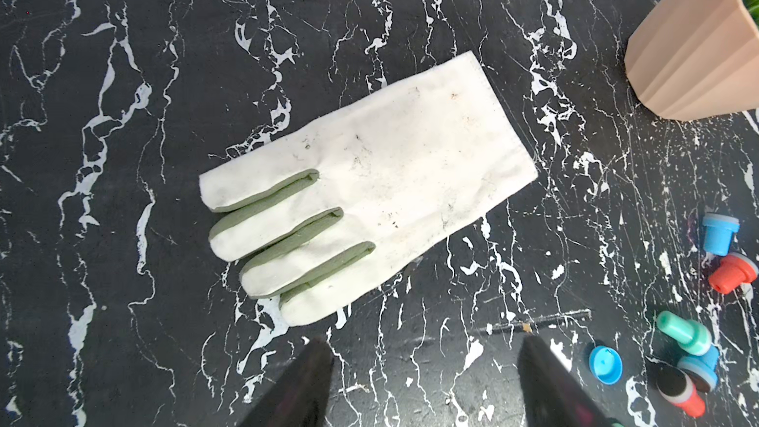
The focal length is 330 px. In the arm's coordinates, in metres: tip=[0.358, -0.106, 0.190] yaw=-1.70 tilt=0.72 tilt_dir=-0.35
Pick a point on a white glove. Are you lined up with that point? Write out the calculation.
White glove: pixel (377, 177)
Going straight down, the gripper lands at: (387, 289)
Error right in the picture ~ -0.011 m
Error up in the picture ~ 0.083 m
Picture right, in the arm's axes = (cos(yaw), sin(yaw)) = (cos(-1.70), sin(-1.70)) = (-0.129, -0.992)
Picture up, in the arm's axes = (-sin(yaw), cos(yaw)) = (0.992, -0.129)
Move = error right * picture right + error up * picture up = -0.011 * (-0.129, -0.992) + 0.083 * (0.992, -0.129) = (0.084, 0.000) m
Target = tip + move = (0.358, -0.106) + (0.084, 0.000) = (0.442, -0.106) m
Length of the move = sqrt(0.084**2 + 0.000**2) = 0.084 m
Lined up (within 0.02 m)? 0.084 >= 0.02, so no
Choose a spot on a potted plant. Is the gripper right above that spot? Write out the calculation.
Potted plant: pixel (732, 51)
Going straight down, the gripper lands at: (387, 289)
Error right in the picture ~ 0.237 m
Error up in the picture ~ 0.158 m
Picture right, in the arm's axes = (cos(yaw), sin(yaw)) = (cos(-1.70), sin(-1.70)) = (-0.129, -0.992)
Picture up, in the arm's axes = (-sin(yaw), cos(yaw)) = (0.992, -0.129)
Move = error right * picture right + error up * picture up = 0.237 * (-0.129, -0.992) + 0.158 * (0.992, -0.129) = (0.126, -0.255) m
Target = tip + move = (0.358, -0.106) + (0.126, -0.255) = (0.484, -0.361) m
Length of the move = sqrt(0.126**2 + (-0.255)**2) = 0.284 m
Lined up (within 0.02 m)? 0.284 >= 0.02, so no
